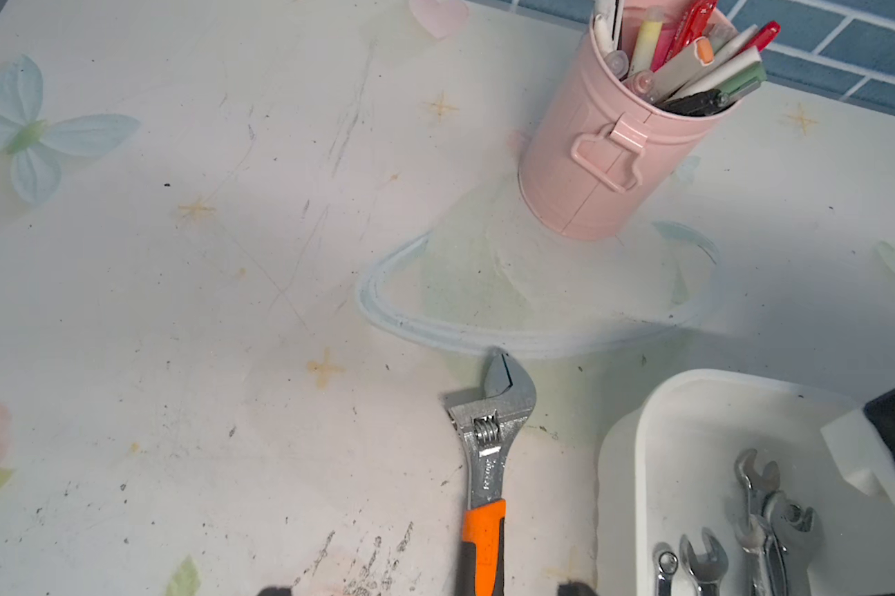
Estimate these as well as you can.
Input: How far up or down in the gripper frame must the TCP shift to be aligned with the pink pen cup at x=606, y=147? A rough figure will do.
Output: Go 2 in up.
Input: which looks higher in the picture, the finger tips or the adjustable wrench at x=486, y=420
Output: The adjustable wrench at x=486, y=420 is higher in the picture.
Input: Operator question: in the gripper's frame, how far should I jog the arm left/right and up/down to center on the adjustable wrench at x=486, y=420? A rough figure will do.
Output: It's 1 in right and 4 in down.
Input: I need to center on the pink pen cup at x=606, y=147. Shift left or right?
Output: The pink pen cup at x=606, y=147? right.
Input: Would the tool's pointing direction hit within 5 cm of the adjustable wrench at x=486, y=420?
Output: No.
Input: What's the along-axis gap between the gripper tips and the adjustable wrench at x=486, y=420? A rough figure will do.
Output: About 6 in, forward only.
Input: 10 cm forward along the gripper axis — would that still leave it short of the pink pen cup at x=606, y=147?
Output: Yes.
